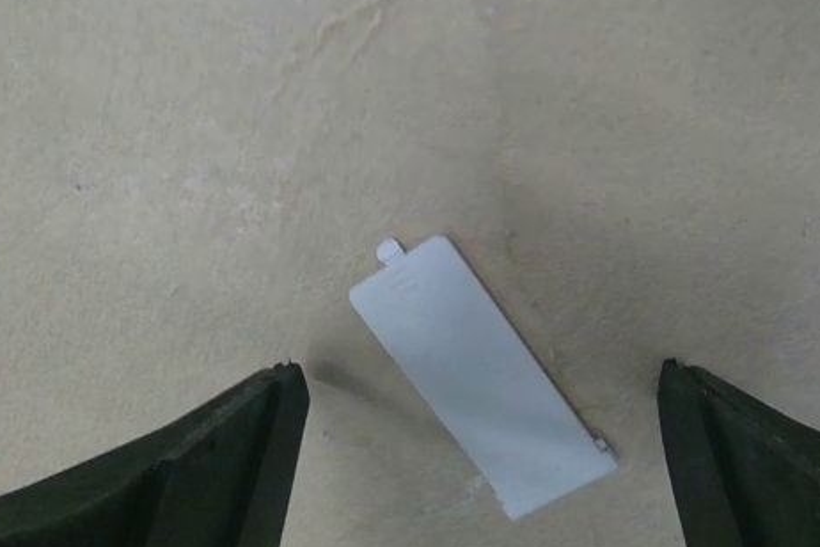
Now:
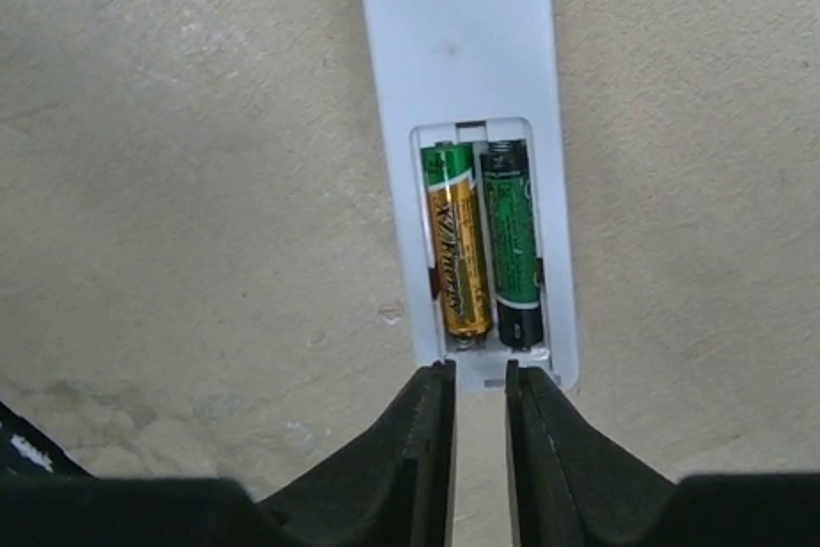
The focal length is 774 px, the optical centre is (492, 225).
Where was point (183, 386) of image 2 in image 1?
out of view
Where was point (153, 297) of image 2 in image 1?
out of view
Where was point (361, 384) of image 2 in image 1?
out of view
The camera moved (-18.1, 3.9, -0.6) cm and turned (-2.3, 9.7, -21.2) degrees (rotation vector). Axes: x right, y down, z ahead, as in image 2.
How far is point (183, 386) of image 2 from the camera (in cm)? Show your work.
In image 1: out of view, so can't triangulate
Depth by eye ~ 19.7 cm
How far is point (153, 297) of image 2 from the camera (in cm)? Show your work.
In image 1: out of view, so can't triangulate
Depth by eye ~ 18.9 cm
